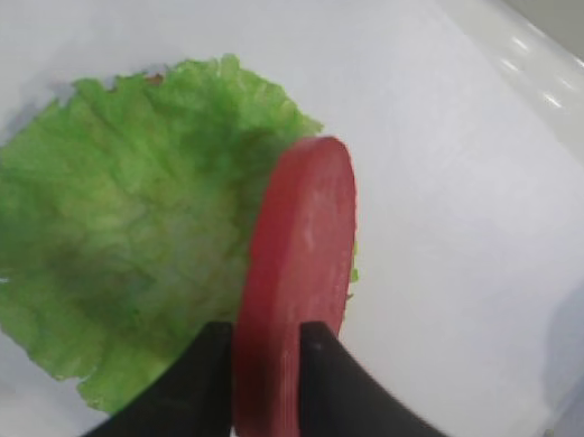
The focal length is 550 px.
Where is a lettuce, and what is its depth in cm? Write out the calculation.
Pixel: (121, 214)
Endpoints: (12, 338), (268, 82)
Apparent size = √((268 - 12)² + (338 - 82)²) = 362 px
Real size ≈ 11.4 cm
Distance from the camera = focal length × real size / apparent size = 550 × 11.4 / 362 = 17.3 cm
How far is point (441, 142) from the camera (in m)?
0.192
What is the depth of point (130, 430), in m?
0.073
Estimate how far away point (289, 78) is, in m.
0.184
